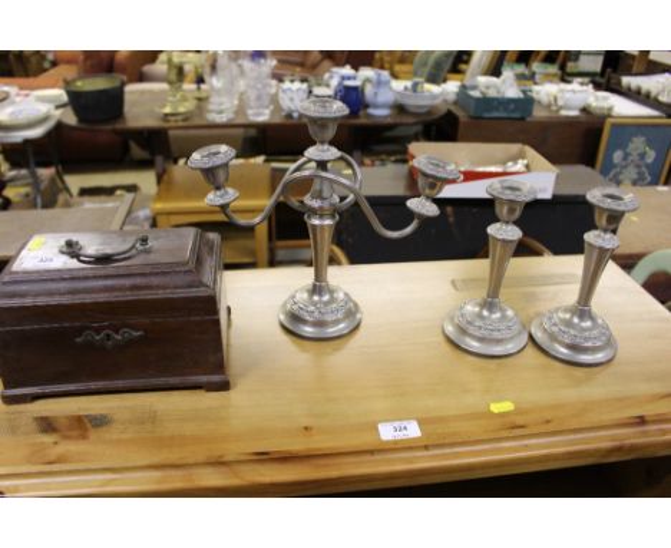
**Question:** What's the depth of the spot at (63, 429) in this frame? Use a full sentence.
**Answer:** From the lens, the spot at (63, 429) is about 127 cm away.

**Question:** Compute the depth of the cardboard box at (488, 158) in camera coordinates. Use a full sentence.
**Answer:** Looking through the camera, the cardboard box at (488, 158) is about 200 cm away.

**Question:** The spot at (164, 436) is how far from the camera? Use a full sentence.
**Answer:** Judging by eye, the spot at (164, 436) is 126 cm from the camera.

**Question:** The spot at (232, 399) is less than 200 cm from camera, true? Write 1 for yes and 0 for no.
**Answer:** 1

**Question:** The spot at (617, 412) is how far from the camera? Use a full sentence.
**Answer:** From the lens, the spot at (617, 412) is about 130 cm away.

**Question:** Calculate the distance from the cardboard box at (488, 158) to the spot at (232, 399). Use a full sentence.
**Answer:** The 3D distance between the cardboard box at (488, 158) and the spot at (232, 399) comes to 98 cm.

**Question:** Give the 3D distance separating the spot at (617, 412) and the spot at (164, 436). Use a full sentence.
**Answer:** The spot at (617, 412) and the spot at (164, 436) are 68 cm apart.

